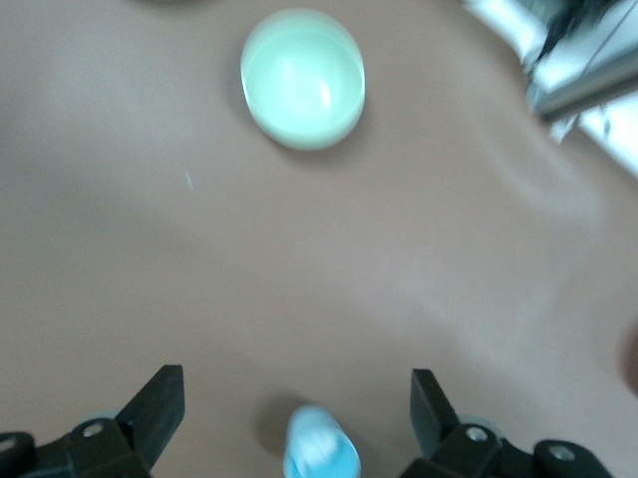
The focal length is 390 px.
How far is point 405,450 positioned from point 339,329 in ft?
0.598

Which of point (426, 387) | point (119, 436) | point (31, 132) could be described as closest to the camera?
point (119, 436)

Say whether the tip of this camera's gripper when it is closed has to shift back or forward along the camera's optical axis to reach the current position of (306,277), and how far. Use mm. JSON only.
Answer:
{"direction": "forward", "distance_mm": 310}

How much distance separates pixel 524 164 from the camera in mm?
513

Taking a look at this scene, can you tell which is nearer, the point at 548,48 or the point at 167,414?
the point at 167,414

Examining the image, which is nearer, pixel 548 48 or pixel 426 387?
pixel 426 387

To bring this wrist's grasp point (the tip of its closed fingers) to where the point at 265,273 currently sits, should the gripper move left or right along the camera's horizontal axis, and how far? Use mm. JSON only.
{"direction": "left", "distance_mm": 58}

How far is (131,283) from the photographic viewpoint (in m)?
0.446

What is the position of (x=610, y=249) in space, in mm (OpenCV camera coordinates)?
(401, 9, 532)

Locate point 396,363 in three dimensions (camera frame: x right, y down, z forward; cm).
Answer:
(9.4, 15.4, 49.1)

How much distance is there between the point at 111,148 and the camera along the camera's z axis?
1.445 ft

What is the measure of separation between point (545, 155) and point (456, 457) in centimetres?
52.7

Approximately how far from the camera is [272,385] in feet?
1.543

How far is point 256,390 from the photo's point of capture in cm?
46.8

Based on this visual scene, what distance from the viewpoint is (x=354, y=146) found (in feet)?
1.572

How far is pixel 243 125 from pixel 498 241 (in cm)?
35.8

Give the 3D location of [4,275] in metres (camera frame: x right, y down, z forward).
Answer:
(-0.354, 0.036, 0.427)

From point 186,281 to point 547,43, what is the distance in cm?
52.4

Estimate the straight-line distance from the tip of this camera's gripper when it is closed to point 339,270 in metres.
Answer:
0.318

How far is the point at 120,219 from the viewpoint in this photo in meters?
0.443

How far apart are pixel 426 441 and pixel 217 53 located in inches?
18.40

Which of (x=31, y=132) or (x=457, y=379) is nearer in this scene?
(x=31, y=132)

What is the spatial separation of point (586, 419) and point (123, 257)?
0.644 m

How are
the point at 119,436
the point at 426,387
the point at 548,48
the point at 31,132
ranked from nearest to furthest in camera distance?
the point at 119,436
the point at 426,387
the point at 31,132
the point at 548,48

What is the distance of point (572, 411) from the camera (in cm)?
52.7

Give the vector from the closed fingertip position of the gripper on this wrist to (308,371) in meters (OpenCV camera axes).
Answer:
(-0.006, 0.097, 0.312)

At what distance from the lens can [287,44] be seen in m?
0.441
